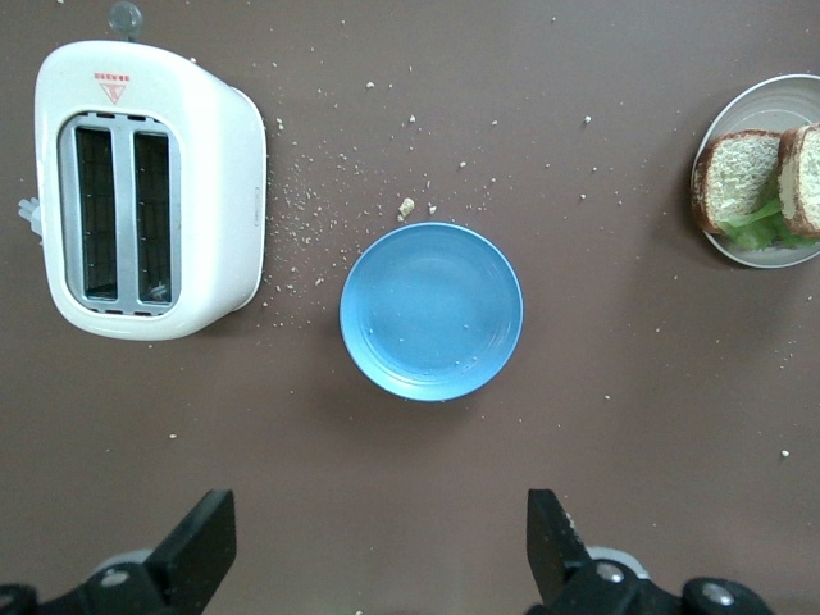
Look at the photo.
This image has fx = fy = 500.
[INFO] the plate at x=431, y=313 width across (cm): 19.7
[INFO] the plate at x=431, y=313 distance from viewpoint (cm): 55.6
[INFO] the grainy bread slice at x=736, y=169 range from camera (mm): 501
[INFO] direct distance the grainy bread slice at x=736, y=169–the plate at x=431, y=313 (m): 0.346
